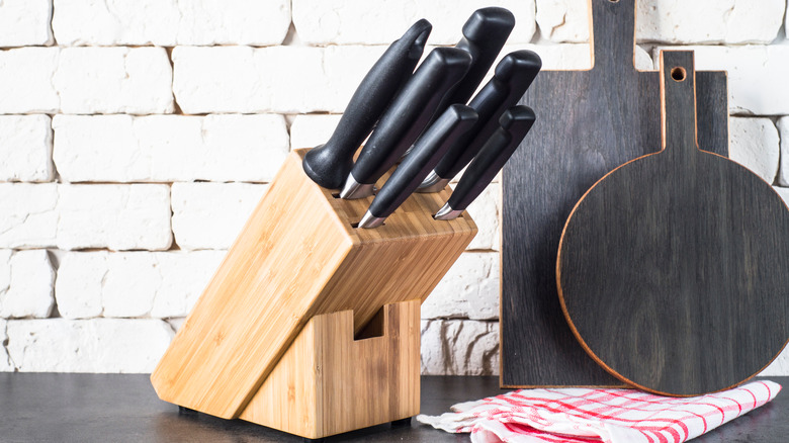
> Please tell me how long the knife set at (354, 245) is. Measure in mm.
Lengthwise, the knife set at (354, 245) comes in at around 389 millimeters.
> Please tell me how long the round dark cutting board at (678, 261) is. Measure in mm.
Lengthwise, the round dark cutting board at (678, 261) comes in at around 324 millimeters.
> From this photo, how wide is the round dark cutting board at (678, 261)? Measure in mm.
Width-wise, the round dark cutting board at (678, 261) comes in at 218 millimeters.
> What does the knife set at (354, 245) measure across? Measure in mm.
The physical width of the knife set at (354, 245) comes out to 152 millimeters.
